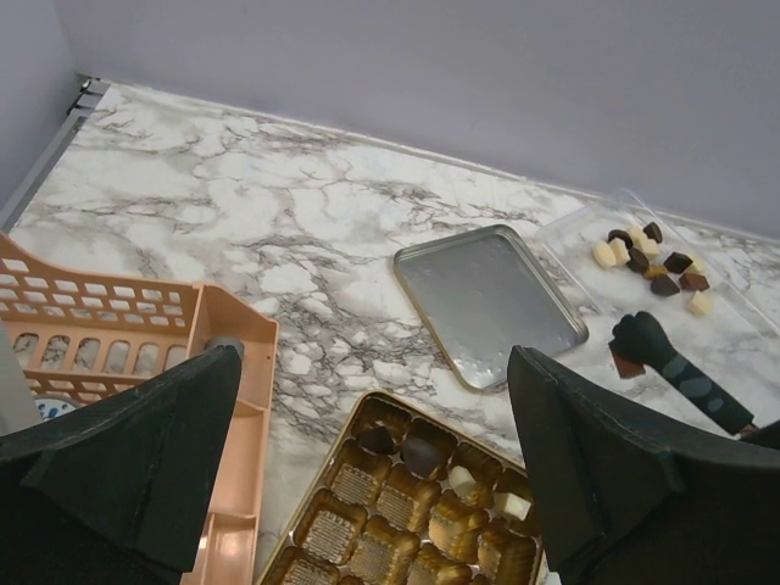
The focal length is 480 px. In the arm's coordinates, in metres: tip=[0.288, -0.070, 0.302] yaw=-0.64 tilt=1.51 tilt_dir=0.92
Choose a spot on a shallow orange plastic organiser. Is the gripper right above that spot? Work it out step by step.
Shallow orange plastic organiser: at (99, 334)
Where the gripper would land: (297, 518)
Error right in the picture ≈ -0.186 m
Error up in the picture ≈ 0.147 m
Picture right, in the arm's axes = (cos(yaw), sin(yaw)) = (cos(-0.64), sin(-0.64)) = (0.802, -0.597)
Picture up, in the arm's axes = (-sin(yaw), cos(yaw)) = (0.597, 0.802)
Move = error right × picture right + error up × picture up = -0.186 × (0.802, -0.597) + 0.147 × (0.597, 0.802) = (-0.061, 0.229) m
New position = tip + move = (0.288, -0.070) + (-0.061, 0.229) = (0.227, 0.159) m
Distance to move = √((-0.061)² + 0.229²) = 0.237 m
Lined up (within 0.02 m)? 0.237 ≥ 0.02, so no
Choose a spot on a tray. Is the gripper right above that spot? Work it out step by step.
Tray: at (485, 299)
Where the gripper would land: (297, 518)
Error right in the picture ≈ 0.191 m
Error up in the picture ≈ 0.257 m
Picture right, in the arm's axes = (cos(yaw), sin(yaw)) = (cos(-0.64), sin(-0.64)) = (0.802, -0.597)
Picture up, in the arm's axes = (-sin(yaw), cos(yaw)) = (0.597, 0.802)
Move = error right × picture right + error up × picture up = 0.191 × (0.802, -0.597) + 0.257 × (0.597, 0.802) = (0.307, 0.092) m
New position = tip + move = (0.288, -0.070) + (0.307, 0.092) = (0.595, 0.022) m
Distance to move = √(0.307² + 0.092²) = 0.320 m
Lined up (within 0.02 m)? 0.320 ≥ 0.02, so no
